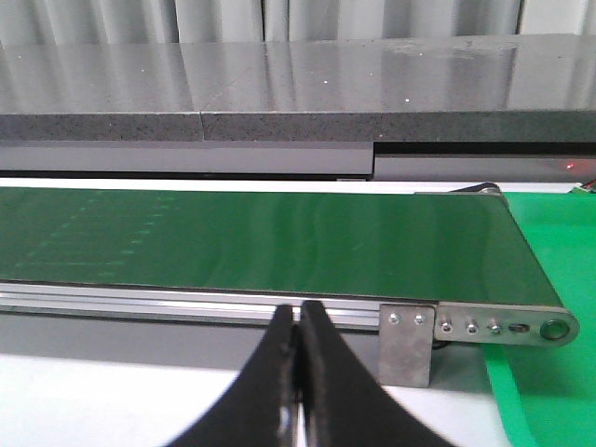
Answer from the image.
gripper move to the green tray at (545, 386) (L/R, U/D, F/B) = right 0.163 m, down 0.146 m, forward 0.152 m
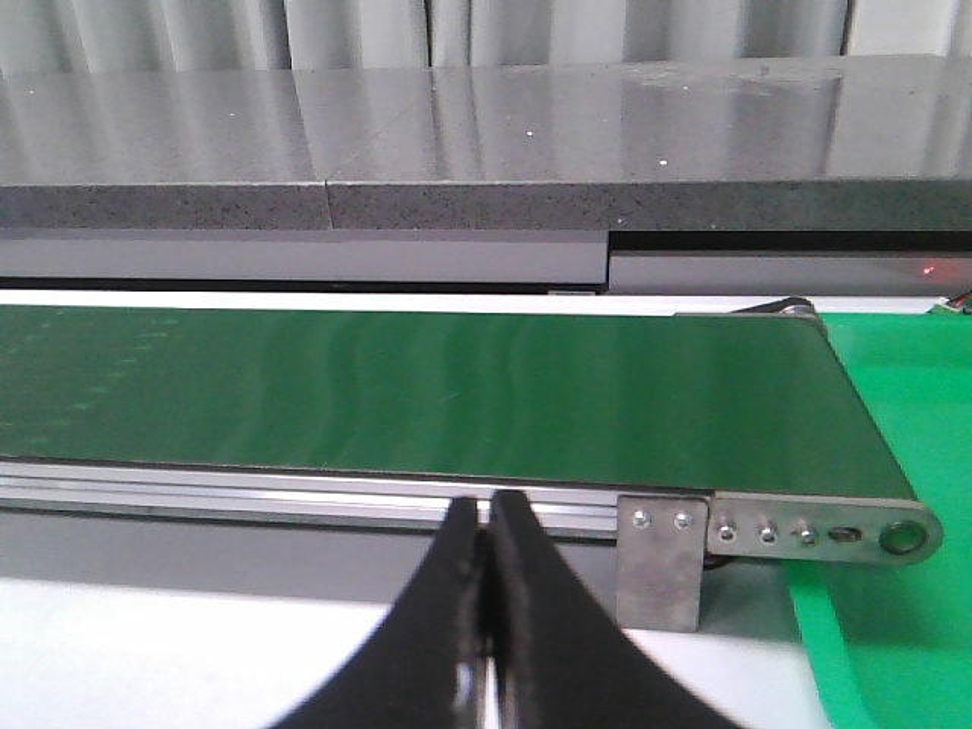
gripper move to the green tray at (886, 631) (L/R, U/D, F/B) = right 0.162 m, down 0.147 m, forward 0.152 m
